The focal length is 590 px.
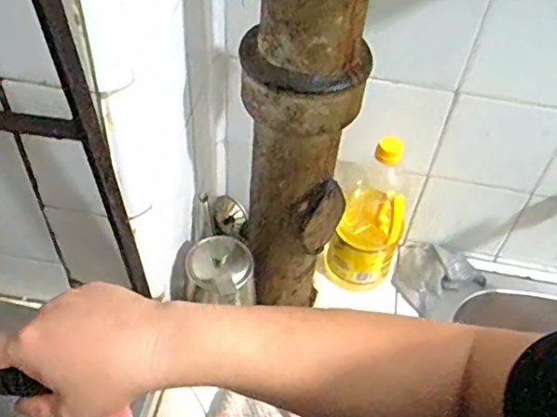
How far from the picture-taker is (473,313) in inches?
38.06

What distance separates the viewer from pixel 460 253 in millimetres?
1003

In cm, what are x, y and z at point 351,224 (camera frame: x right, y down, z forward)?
(11.1, 2.5, 89.2)

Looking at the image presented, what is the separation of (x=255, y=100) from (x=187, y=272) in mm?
252

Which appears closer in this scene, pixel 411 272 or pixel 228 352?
pixel 228 352

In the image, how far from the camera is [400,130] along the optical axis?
0.83m

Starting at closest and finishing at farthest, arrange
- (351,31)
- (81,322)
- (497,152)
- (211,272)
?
(81,322) → (351,31) → (211,272) → (497,152)

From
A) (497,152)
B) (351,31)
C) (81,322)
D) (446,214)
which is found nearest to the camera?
(81,322)

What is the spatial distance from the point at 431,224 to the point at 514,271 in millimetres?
176

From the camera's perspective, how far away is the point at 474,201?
2.993ft

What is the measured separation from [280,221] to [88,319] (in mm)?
415

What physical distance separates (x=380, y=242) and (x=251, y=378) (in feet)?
1.80

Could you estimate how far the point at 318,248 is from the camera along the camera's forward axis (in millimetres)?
781

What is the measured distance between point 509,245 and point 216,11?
0.61 meters

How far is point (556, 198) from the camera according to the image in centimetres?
87.0

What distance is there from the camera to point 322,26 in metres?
0.53

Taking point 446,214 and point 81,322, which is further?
point 446,214

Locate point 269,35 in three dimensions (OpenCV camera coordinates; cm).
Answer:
(-0.8, -16.3, 55.3)

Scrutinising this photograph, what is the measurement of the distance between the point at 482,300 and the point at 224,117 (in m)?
0.53

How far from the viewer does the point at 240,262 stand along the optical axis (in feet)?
2.43

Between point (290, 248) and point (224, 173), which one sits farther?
point (224, 173)

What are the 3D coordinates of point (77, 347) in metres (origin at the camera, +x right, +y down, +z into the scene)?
(-0.117, 0.081, 0.342)

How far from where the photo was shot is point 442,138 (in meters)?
0.83
